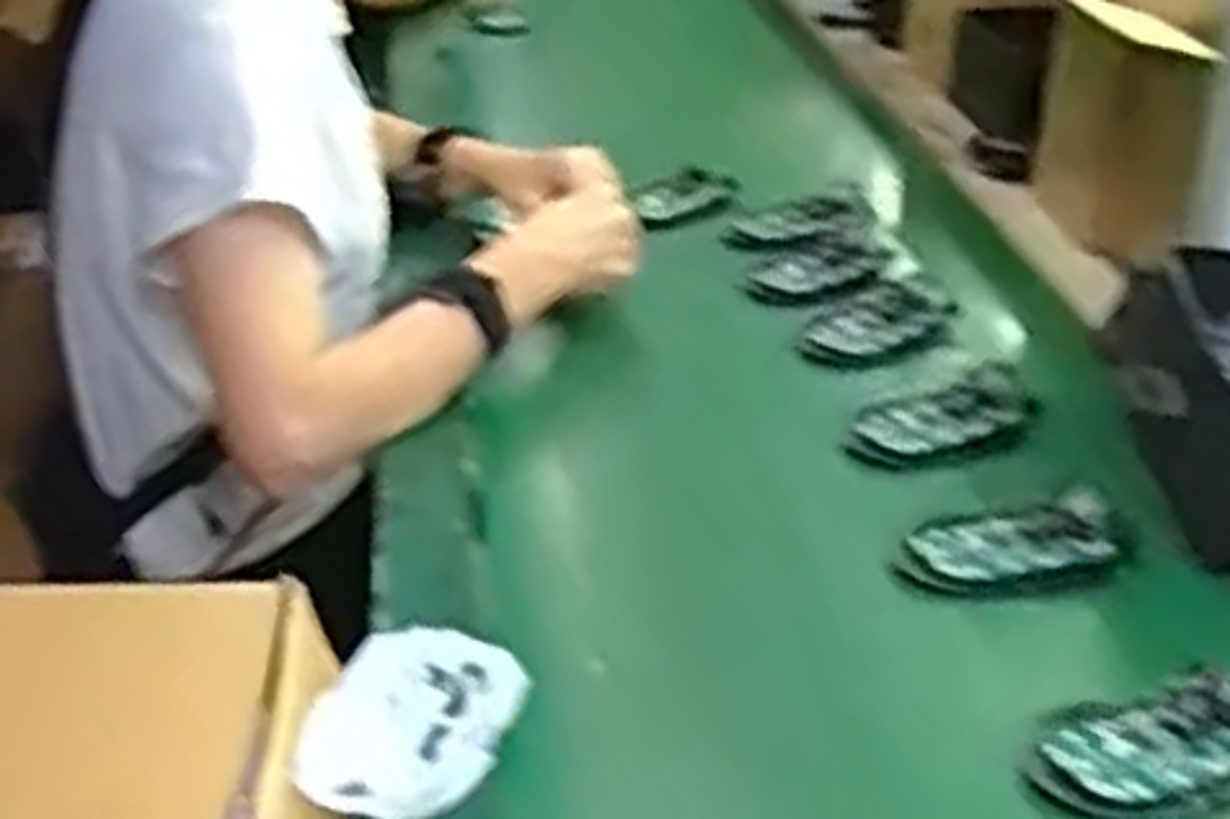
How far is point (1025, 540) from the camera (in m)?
0.793
